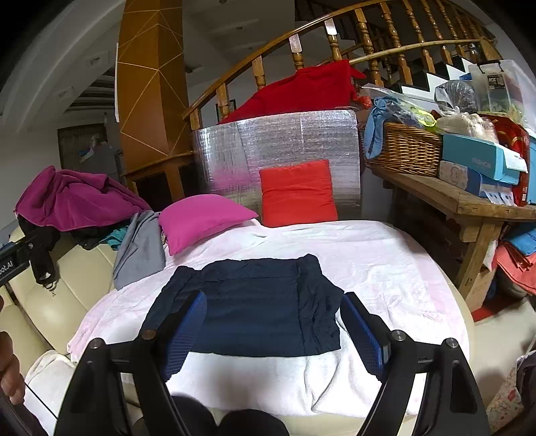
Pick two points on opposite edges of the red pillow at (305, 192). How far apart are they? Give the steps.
Physical size ≈ 38.5 cm
Endpoints: (262, 197), (332, 189)
Apparent size = √((332 - 262)² + (197 - 189)²) = 70 px
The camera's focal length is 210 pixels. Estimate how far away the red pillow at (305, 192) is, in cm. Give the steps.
Distance = focal length × physical size / apparent size = 210 × 38.5 / 70 = 115.5 cm
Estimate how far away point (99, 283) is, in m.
0.61
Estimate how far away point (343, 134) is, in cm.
99.4
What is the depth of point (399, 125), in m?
0.59
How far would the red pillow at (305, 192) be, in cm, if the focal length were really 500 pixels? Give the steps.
Distance = focal length × physical size / apparent size = 500 × 38.5 / 70 = 275.0 cm
